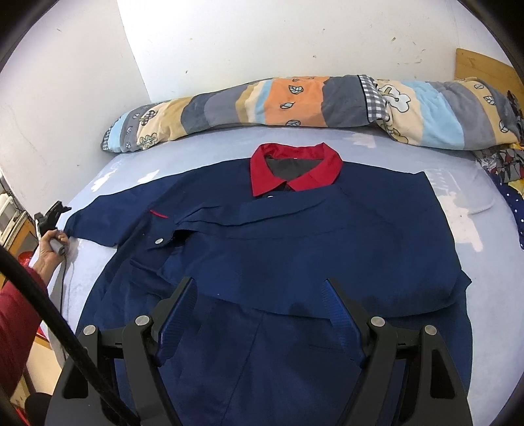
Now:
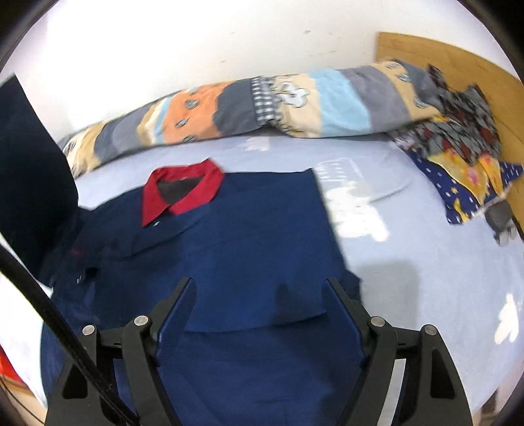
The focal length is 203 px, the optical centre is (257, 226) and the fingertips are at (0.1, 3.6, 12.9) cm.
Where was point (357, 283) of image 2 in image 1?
[467, 285]
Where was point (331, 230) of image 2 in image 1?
[450, 232]
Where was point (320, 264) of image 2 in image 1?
[441, 261]
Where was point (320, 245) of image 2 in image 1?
[440, 244]
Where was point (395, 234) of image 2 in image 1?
[486, 247]
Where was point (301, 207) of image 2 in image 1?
[421, 206]
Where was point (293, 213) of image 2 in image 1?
[415, 210]
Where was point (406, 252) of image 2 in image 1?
[493, 266]
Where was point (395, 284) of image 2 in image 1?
[486, 292]
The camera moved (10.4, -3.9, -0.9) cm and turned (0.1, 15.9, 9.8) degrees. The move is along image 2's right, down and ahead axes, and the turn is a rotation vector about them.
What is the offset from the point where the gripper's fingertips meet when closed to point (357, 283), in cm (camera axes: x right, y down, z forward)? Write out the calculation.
Match in image 1: (467, 285)
Lens distortion: noticeable, but triangulation still works here
Corrected for the turn = (467, 285) rotated by (-0.1, -15.9, -9.8) degrees = (380, 248)
Shift in y = 248 - 283 = -35 px
Pixels from centre = 248 - 226 = 22 px
Depth = (focal length × move down - pixels from centre × move ahead) / shift = (203 × (-3.9) - 22 × (-0.9)) / (-35) = (-791.7 - (-19.8)) / (-35) = -771.9 / (-35) = 22.1 cm
Right of the camera ≈ 12.3 cm
Down from the camera ≈ 7.0 cm
From the fingertips = (right, down, depth) - fingertips = (12.3, 7.0, 22.1) - (0.1, 3.6, 12.9) = (12.2, 3.4, 9.2) cm
If I closed now, would that point be between the fingertips? no
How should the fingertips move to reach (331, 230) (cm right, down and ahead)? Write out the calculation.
Match in image 1: (450, 232)
Lens distortion: too large to triangulate
Estimated depth ≈ 26.6 cm
Right of the camera ≈ 10.1 cm
Down from the camera ≈ 0.5 cm
From the fingertips = (right, down, depth) - fingertips = (10.1, 0.5, 26.6) - (0.1, 3.6, 12.9) = (10.0, -3.1, 13.7) cm
If I closed now, would that point be between the fingertips? no
